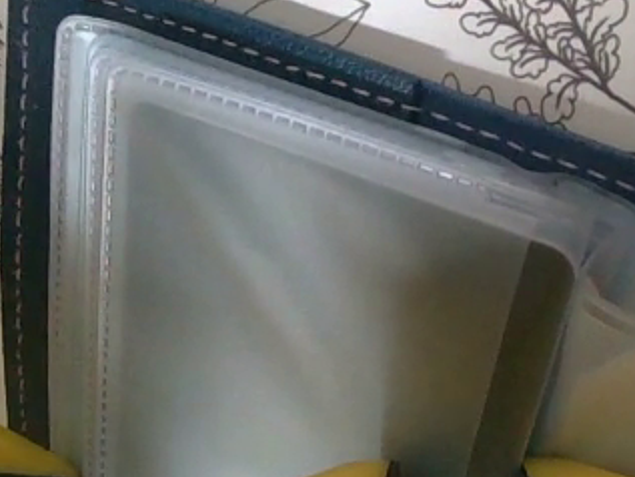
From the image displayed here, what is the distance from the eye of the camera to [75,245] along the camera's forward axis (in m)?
0.11

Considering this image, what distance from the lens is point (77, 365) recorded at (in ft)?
0.39

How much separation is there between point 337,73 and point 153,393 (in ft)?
0.17

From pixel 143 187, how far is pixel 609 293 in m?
0.06

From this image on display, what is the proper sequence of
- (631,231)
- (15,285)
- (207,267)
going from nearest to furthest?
(631,231), (207,267), (15,285)

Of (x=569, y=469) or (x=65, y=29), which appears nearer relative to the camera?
(x=569, y=469)

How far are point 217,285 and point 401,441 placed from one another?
0.03 m

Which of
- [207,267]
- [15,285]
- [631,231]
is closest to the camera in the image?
[631,231]

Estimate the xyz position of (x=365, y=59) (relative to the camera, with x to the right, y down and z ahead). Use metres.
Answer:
(0.005, -0.020, 0.087)

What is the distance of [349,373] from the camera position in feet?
0.30

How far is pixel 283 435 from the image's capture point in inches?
3.98

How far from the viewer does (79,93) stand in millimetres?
101

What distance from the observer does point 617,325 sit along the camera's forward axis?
0.244 ft

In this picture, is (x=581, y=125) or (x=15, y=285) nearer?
(x=581, y=125)

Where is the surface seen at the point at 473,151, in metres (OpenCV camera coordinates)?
(0.016, -0.009, 0.079)

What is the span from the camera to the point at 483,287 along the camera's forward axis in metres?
0.08

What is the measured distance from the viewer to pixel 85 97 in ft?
0.33

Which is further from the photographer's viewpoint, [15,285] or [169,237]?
[15,285]

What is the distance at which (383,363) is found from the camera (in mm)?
89

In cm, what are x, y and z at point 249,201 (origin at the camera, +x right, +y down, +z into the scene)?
(-0.7, -0.4, 9.2)

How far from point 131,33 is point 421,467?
63mm
